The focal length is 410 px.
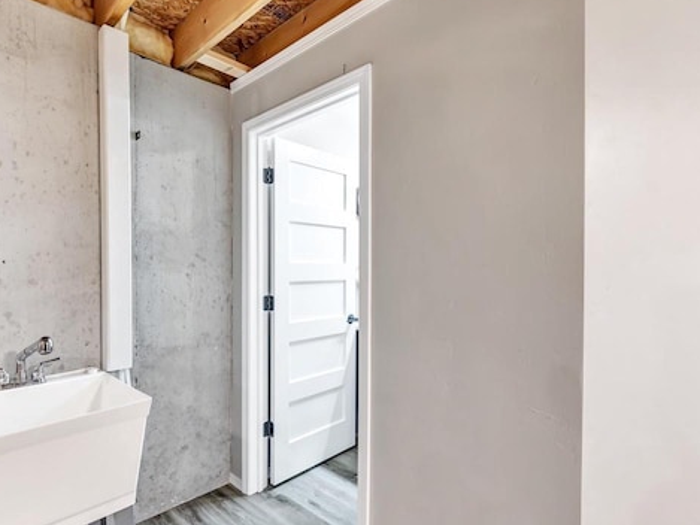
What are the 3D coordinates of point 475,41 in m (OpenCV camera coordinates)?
(0.40, -0.73, 1.42)

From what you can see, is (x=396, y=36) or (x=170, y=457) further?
(x=170, y=457)

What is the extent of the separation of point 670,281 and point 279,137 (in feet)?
6.22

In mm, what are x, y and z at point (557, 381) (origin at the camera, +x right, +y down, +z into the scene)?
(587, 345, 1241)

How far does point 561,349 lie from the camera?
123 centimetres

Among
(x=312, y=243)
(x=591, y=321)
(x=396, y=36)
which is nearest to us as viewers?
(x=591, y=321)

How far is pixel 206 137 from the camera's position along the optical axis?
2217 mm

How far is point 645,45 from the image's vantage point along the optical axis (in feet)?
4.13

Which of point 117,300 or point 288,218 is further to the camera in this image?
point 288,218

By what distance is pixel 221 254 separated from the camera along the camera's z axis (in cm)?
229

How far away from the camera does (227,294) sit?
2.32 meters

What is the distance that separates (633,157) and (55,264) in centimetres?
209

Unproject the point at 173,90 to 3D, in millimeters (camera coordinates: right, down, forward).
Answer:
(-940, -910, 2067)

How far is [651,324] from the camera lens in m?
1.26

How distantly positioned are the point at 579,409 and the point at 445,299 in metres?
0.49

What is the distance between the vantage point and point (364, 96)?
1.70 meters

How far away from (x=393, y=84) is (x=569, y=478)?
1440 mm

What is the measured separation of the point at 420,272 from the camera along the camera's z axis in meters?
1.54

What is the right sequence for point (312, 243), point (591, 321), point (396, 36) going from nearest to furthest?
point (591, 321)
point (396, 36)
point (312, 243)

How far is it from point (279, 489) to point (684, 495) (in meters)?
1.85

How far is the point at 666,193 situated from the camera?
4.19ft

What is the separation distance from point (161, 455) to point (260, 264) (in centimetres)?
114

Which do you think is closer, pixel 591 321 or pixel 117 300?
pixel 591 321
